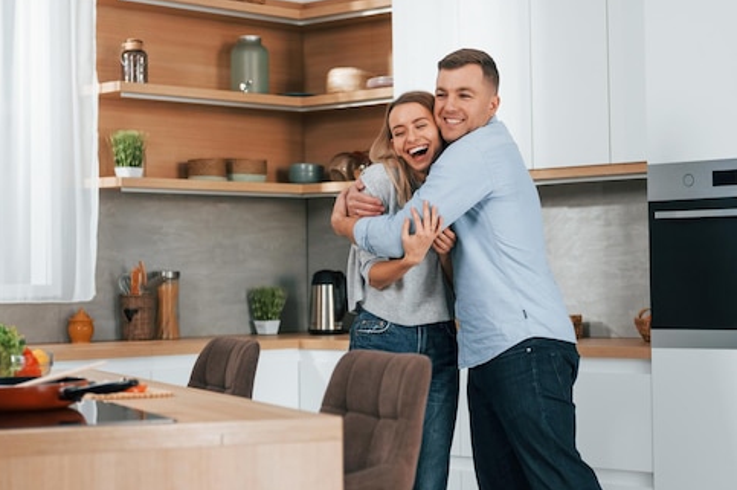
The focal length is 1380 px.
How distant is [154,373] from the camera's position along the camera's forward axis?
4906 mm

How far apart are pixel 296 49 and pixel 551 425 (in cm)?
311

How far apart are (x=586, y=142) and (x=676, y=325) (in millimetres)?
838

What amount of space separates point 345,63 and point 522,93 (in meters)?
1.21

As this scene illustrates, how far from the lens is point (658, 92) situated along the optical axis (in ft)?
14.0

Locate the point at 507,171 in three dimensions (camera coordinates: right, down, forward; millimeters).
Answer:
(344, -181, 3430)

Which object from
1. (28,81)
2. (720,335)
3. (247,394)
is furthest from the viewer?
(28,81)

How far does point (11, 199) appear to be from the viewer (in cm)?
494

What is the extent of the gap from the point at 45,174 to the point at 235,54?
1061 mm

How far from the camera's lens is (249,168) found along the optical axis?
5.60 metres

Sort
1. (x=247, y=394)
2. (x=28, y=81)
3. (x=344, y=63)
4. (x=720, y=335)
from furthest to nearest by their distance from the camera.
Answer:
(x=344, y=63), (x=28, y=81), (x=720, y=335), (x=247, y=394)

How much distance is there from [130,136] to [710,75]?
2199mm

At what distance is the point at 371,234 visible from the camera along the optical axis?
3385mm

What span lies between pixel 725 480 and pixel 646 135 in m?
1.14

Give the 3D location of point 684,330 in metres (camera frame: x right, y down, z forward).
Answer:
(0.96, 0.26, 4.19)

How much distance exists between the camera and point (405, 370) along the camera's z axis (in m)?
2.77

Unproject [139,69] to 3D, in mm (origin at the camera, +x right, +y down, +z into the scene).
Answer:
(-876, -672, 5278)

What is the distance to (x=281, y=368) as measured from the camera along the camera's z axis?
17.4 feet

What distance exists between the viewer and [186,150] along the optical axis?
5.65 m

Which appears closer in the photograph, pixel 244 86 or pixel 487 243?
pixel 487 243

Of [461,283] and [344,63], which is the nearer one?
[461,283]

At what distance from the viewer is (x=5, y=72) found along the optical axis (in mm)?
4936
